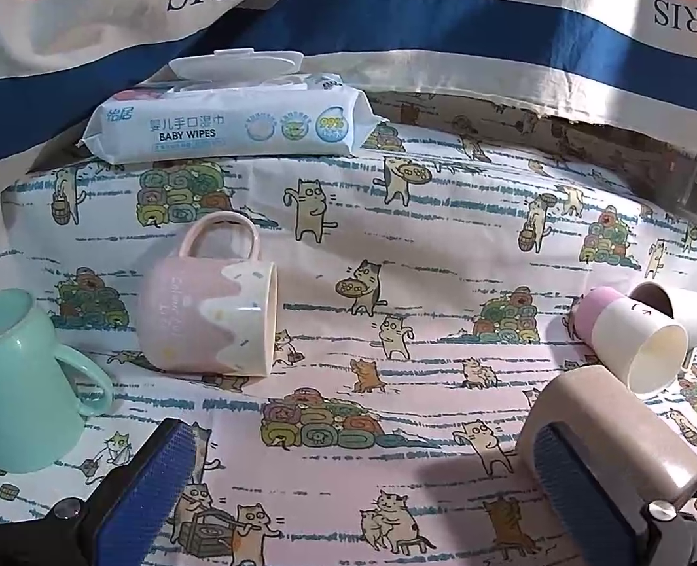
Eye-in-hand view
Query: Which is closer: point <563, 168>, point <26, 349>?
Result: point <26, 349>
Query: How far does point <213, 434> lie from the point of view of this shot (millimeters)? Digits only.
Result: 227
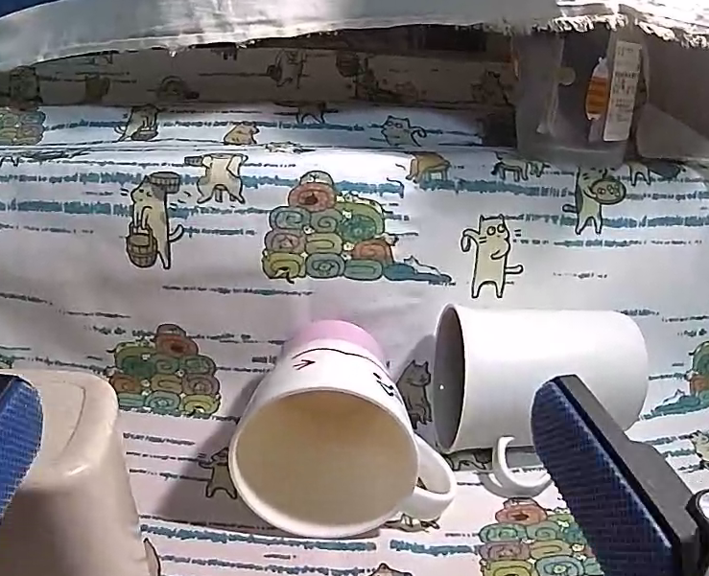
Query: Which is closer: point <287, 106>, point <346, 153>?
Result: point <346, 153>
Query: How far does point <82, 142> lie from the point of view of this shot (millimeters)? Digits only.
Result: 368
